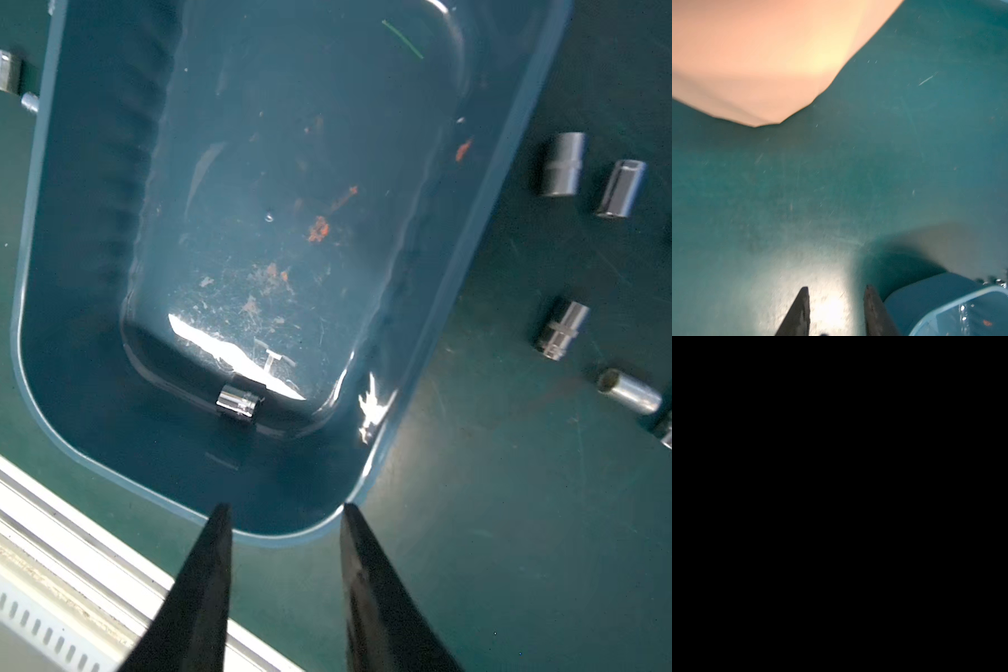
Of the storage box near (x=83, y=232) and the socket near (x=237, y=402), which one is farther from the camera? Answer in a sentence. Seen from the camera, of the socket near (x=237, y=402) and the storage box near (x=83, y=232) the further one is the socket.
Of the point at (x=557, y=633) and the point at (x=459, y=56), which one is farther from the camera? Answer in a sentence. Seen from the camera, of the point at (x=459, y=56) and the point at (x=557, y=633) the further one is the point at (x=557, y=633).
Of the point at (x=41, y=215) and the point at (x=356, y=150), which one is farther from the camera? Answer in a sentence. Seen from the camera, of the point at (x=356, y=150) and the point at (x=41, y=215) the further one is the point at (x=356, y=150).
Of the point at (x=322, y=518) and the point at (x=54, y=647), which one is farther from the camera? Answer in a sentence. Seen from the camera, of the point at (x=54, y=647) and the point at (x=322, y=518) the further one is the point at (x=54, y=647).
